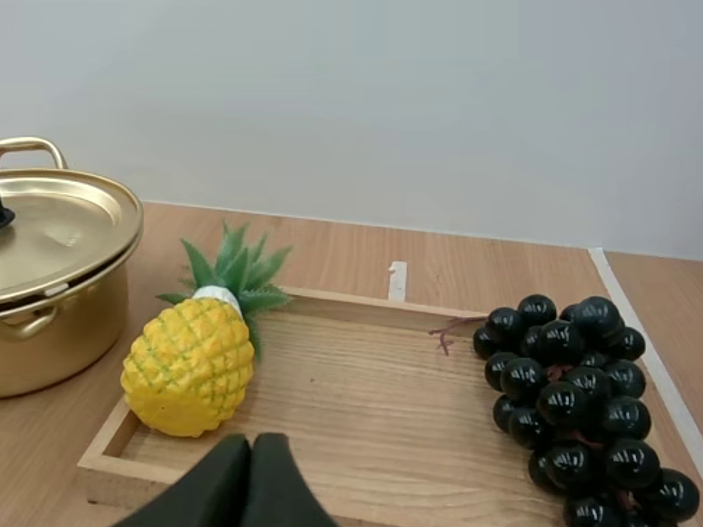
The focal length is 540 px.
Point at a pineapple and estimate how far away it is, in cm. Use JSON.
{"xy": [189, 364], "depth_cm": 23.4}
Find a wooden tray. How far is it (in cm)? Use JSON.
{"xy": [400, 450], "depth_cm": 26.6}
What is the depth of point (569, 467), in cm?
22.1
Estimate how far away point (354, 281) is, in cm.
40.6
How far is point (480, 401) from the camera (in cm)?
29.5
